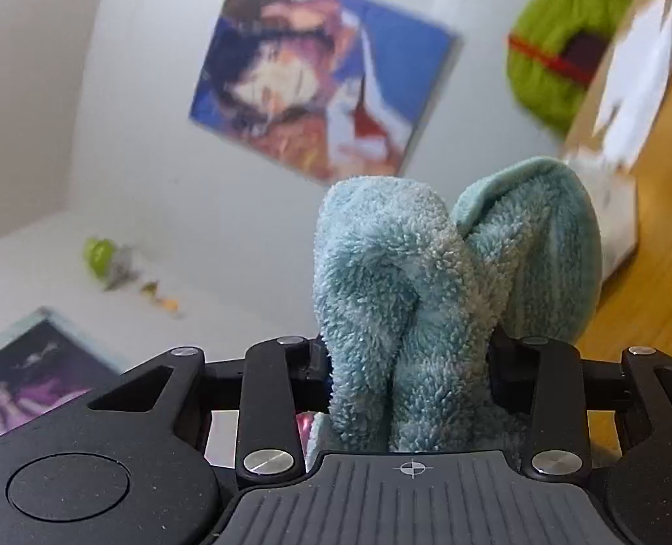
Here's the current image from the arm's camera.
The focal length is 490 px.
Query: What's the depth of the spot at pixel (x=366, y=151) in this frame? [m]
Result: 2.073 m.
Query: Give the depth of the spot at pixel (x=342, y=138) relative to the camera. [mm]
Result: 2077 mm.
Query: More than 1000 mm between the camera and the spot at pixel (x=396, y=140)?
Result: Yes.
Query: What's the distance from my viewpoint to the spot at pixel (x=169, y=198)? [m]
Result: 2.470 m.
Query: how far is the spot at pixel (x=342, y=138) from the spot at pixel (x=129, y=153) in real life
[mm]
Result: 1214 mm.
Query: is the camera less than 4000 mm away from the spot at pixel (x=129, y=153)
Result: Yes.
